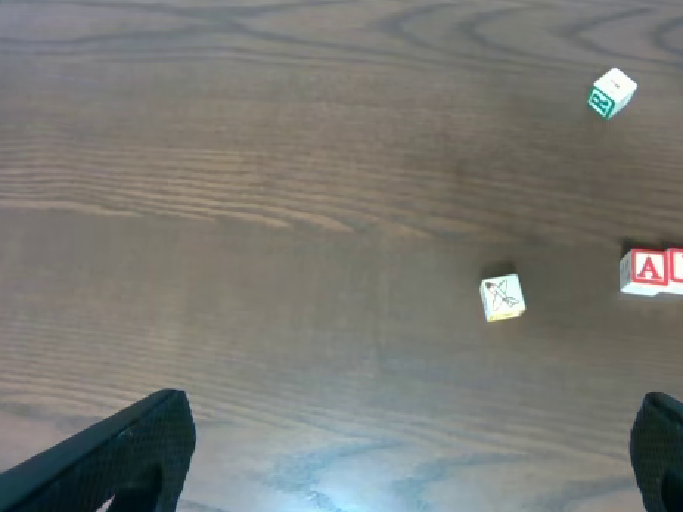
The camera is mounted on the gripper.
distance camera the cube at column 612, row 90 Answer: 455 mm
The cube at column 612, row 90 — how wide is it in reality? Answer: 37 mm
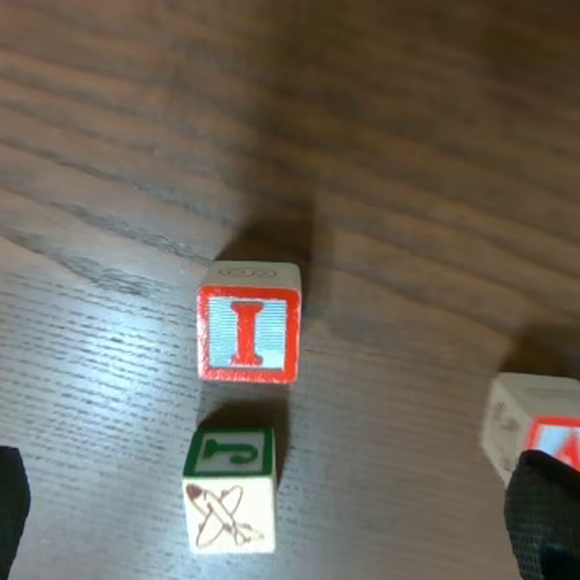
distance camera the cube at column 231, row 459 Answer: 176 mm
